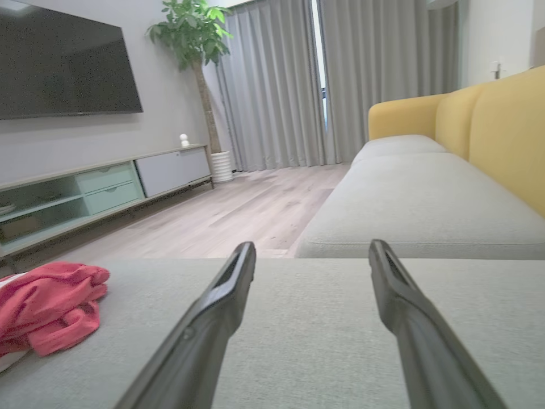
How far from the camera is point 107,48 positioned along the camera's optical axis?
251.8cm

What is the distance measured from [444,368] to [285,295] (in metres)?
0.311

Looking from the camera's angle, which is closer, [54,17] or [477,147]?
[477,147]

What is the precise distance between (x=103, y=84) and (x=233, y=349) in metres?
2.778

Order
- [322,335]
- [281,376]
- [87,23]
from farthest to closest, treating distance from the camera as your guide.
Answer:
[87,23] → [322,335] → [281,376]

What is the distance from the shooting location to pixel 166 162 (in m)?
2.630

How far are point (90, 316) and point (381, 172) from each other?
3.175ft

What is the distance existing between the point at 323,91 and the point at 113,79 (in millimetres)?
2201

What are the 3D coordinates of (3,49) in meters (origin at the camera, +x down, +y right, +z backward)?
(-0.942, -1.632, -1.880)

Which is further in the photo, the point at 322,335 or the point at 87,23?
the point at 87,23

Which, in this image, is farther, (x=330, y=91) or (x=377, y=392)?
(x=330, y=91)

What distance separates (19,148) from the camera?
79.49 inches

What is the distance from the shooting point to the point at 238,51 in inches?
149.66

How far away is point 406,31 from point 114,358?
12.249ft

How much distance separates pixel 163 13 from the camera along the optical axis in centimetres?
320.8

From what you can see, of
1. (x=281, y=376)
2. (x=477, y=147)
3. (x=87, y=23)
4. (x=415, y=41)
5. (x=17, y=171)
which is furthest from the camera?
(x=415, y=41)

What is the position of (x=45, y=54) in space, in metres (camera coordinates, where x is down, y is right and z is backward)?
(-1.010, -1.532, -2.102)

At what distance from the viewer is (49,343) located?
332 millimetres

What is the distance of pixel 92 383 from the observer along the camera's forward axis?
0.278 meters

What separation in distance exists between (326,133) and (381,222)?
320.2cm

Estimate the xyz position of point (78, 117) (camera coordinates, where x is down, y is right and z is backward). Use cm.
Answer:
(-66.4, -148.4, -237.1)

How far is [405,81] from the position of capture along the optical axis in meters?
3.110

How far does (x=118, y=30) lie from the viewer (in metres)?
2.629
